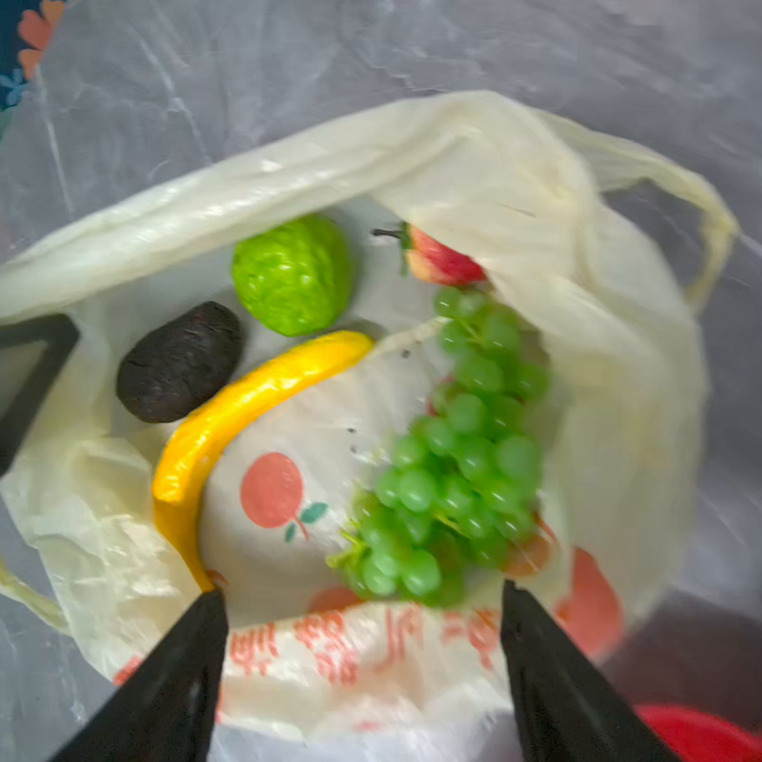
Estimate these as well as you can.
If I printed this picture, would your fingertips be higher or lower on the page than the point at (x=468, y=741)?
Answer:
higher
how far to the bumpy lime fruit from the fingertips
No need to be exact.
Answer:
about 19 cm
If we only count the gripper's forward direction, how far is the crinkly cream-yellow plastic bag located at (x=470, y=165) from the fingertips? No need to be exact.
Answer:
about 11 cm
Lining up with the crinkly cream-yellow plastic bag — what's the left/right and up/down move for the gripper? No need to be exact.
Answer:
right 4 cm and up 8 cm
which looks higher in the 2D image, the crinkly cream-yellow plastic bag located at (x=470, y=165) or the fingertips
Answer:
the crinkly cream-yellow plastic bag located at (x=470, y=165)
